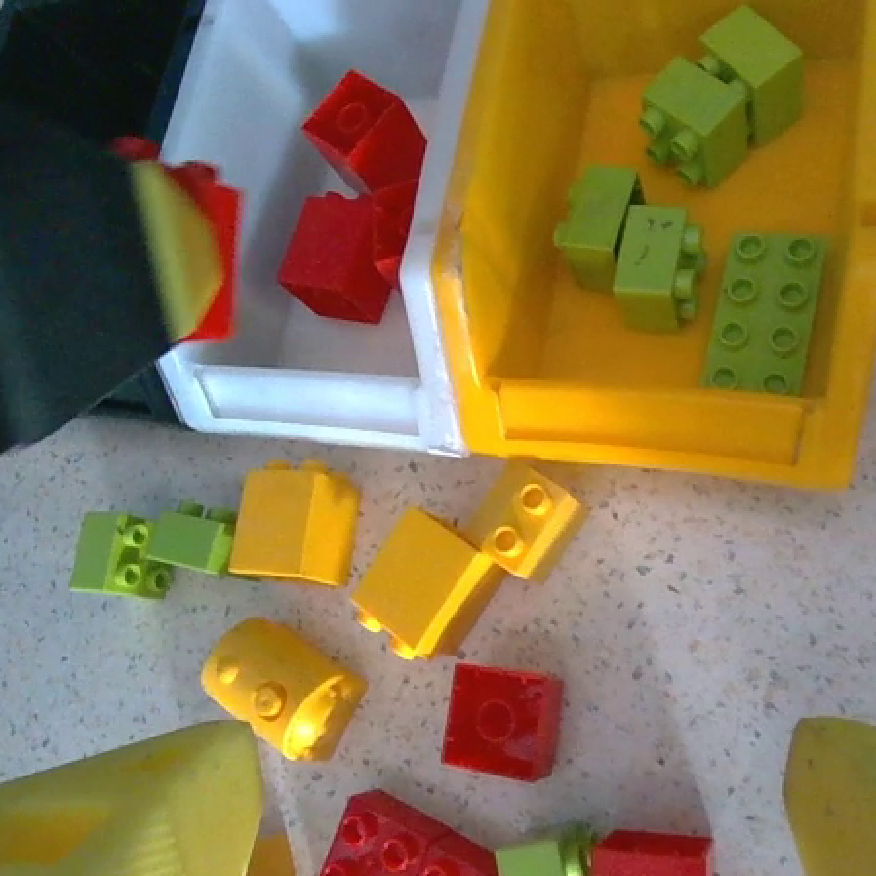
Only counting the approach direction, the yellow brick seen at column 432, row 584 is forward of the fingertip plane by 138 millimetres.
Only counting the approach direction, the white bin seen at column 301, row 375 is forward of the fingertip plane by 190 millimetres.
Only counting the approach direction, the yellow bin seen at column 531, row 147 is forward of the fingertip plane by 210 millimetres.
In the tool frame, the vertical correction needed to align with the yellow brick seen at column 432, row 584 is 69 millimetres down.
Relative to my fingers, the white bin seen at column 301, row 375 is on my left.
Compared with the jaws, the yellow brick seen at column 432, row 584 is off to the left.
